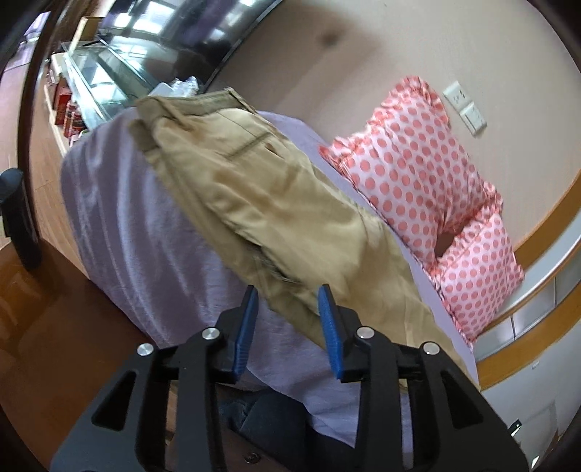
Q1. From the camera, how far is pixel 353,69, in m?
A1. Approximately 0.55 meters

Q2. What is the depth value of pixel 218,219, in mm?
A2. Approximately 147 millimeters

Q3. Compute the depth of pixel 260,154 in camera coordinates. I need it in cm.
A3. Approximately 21 centimeters

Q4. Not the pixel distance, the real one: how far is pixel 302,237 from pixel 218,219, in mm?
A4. Approximately 69 millimeters

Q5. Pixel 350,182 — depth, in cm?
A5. Approximately 51 centimeters

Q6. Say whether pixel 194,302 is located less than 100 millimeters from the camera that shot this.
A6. No

